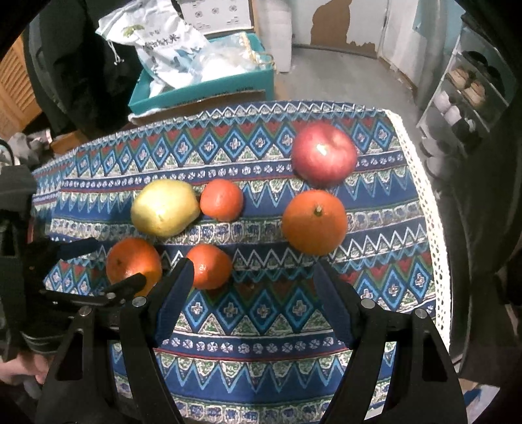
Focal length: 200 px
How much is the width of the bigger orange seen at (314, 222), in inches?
Around 2.5 inches

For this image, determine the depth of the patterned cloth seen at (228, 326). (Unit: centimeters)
Around 18.1 centimeters

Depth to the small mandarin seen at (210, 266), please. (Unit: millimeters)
Around 174 millimeters

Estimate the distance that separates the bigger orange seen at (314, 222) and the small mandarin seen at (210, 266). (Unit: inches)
Around 3.9 inches

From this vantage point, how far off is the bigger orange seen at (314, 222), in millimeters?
Around 168 millimeters

